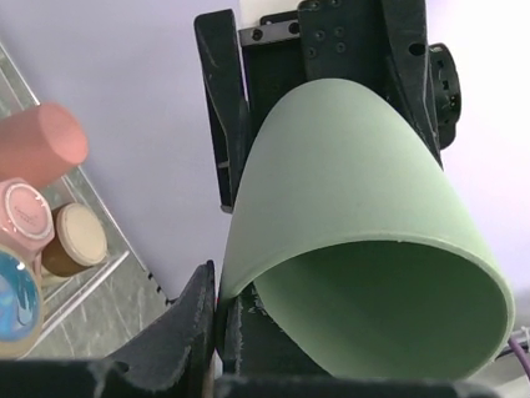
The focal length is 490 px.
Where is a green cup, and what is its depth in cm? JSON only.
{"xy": [362, 251], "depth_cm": 18.0}
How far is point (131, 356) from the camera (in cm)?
8.1
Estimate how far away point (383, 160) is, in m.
0.126
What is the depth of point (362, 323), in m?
0.164
